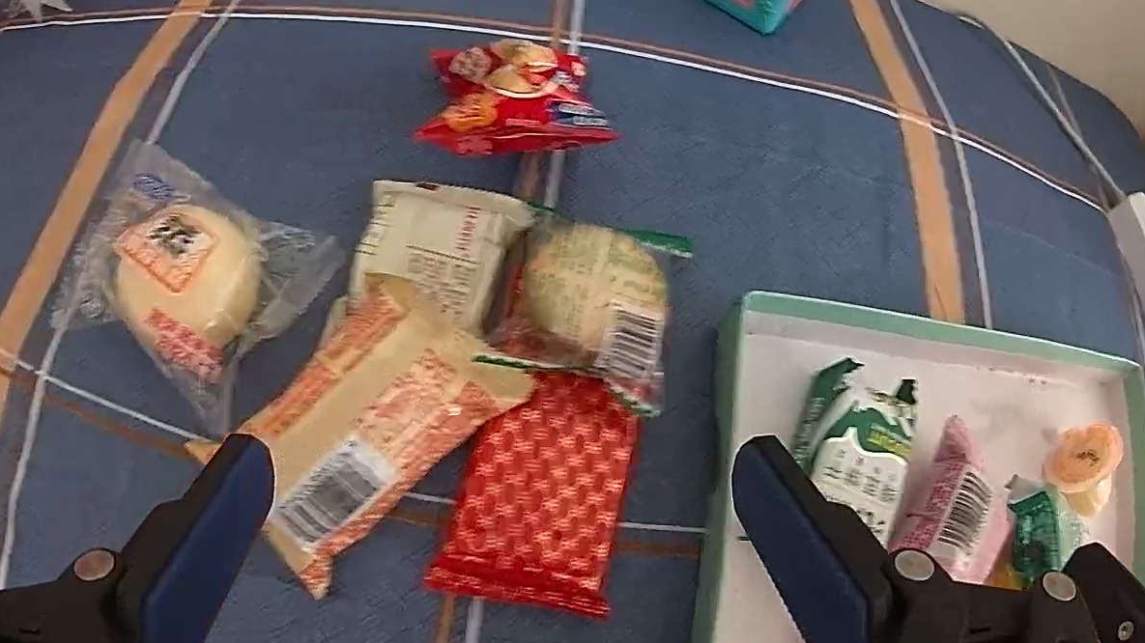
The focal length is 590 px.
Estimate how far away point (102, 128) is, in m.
0.261
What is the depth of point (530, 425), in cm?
19.6
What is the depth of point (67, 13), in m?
0.311
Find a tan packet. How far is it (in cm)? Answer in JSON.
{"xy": [396, 387], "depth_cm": 17.1}
